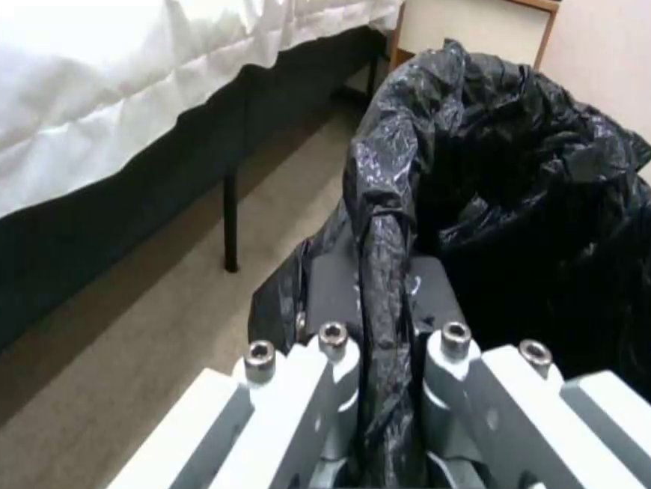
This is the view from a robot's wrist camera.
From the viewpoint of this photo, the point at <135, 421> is fifty-two centimetres away.
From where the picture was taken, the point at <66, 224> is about thirty-six centimetres away.
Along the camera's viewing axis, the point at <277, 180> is one hundred three centimetres out.
